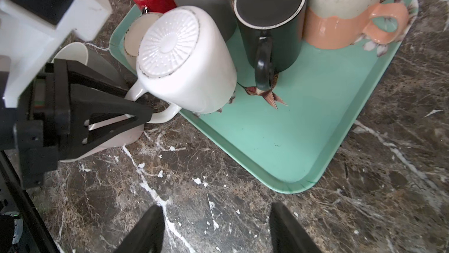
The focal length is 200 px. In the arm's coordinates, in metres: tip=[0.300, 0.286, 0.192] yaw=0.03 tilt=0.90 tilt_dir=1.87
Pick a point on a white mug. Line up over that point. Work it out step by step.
White mug: pixel (185, 60)
Going straight down, the gripper lands at: (260, 197)
Gap right in the image ≈ -0.039 m
Gap up in the image ≈ 0.106 m
Image right, in the arm's axes = (cos(yaw), sin(yaw)) = (cos(0.03), sin(0.03)) = (1.000, 0.030)
Image up, in the arm's axes = (-sin(yaw), cos(yaw)) = (-0.030, 1.000)
Move = gap right × image right + gap up × image up = -0.039 × (1.000, 0.030) + 0.106 × (-0.030, 1.000) = (-0.042, 0.105) m
Goal = tip + move = (0.300, 0.286) + (-0.042, 0.105) = (0.258, 0.391) m
Distance to move = √((-0.042)² + 0.105²) = 0.113 m
Lined up before moving (within 0.02 m)? 0.113 ≥ 0.02, so no
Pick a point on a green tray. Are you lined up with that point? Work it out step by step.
Green tray: pixel (286, 140)
Going straight down, the gripper lands at: (260, 197)
Gap right in the image ≈ 0.040 m
Gap up in the image ≈ 0.064 m
Image right, in the arm's axes = (cos(yaw), sin(yaw)) = (cos(0.03), sin(0.03)) = (1.000, 0.030)
Image up, in the arm's axes = (-sin(yaw), cos(yaw)) = (-0.030, 1.000)
Move = gap right × image right + gap up × image up = 0.040 × (1.000, 0.030) + 0.064 × (-0.030, 1.000) = (0.038, 0.065) m
Goal = tip + move = (0.300, 0.286) + (0.038, 0.065) = (0.338, 0.351) m
Distance to move = √(0.038² + 0.065²) = 0.075 m
Lined up (within 0.02 m)? 0.075 ≥ 0.02, so no
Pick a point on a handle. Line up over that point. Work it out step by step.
Handle: pixel (160, 114)
Going straight down, the gripper lands at: (260, 197)
Gap right in the image ≈ -0.110 m
Gap up in the image ≈ 0.093 m
Image right, in the arm's axes = (cos(yaw), sin(yaw)) = (cos(0.03), sin(0.03)) = (1.000, 0.030)
Image up, in the arm's axes = (-sin(yaw), cos(yaw)) = (-0.030, 1.000)
Move = gap right × image right + gap up × image up = -0.110 × (1.000, 0.030) + 0.093 × (-0.030, 1.000) = (-0.113, 0.090) m
Goal = tip + move = (0.300, 0.286) + (-0.113, 0.090) = (0.187, 0.376) m
Distance to move = √((-0.113)² + 0.090²) = 0.144 m
Lined up before moving (within 0.02 m)? 0.144 ≥ 0.02, so no
